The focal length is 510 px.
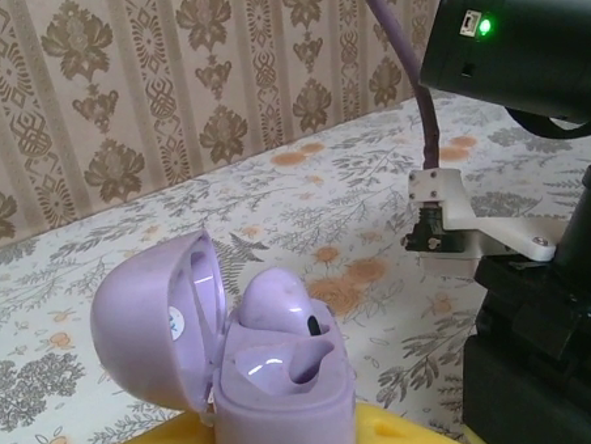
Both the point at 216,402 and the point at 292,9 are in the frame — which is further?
the point at 292,9

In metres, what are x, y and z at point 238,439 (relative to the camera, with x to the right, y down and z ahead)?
(-0.007, 0.028, 0.064)

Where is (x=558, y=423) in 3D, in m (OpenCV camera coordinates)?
(0.090, 0.069, 0.173)

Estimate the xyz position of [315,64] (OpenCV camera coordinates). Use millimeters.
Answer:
(26, -207, 685)

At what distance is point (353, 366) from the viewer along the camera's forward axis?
308mm

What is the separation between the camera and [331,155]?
1.986ft

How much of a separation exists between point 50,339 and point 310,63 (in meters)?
0.480

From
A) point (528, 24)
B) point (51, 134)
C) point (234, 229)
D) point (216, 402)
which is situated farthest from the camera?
point (51, 134)

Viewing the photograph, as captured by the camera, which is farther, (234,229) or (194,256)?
(234,229)

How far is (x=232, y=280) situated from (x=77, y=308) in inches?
4.71

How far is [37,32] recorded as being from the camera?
1.547ft

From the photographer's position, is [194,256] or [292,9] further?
[292,9]

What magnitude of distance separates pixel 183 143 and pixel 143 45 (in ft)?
0.385

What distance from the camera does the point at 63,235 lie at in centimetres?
48.6

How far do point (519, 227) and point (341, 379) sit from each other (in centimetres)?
17.3

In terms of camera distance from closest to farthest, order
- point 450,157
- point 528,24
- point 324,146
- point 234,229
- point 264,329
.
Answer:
point 264,329
point 528,24
point 234,229
point 450,157
point 324,146

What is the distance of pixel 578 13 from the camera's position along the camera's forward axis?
15.3 centimetres

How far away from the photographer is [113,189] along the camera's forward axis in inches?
22.28

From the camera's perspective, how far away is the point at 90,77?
0.514m

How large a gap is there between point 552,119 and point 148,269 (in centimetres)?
17.1

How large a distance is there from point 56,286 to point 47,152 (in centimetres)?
16.8

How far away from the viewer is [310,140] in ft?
2.135

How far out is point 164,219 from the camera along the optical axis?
499 mm
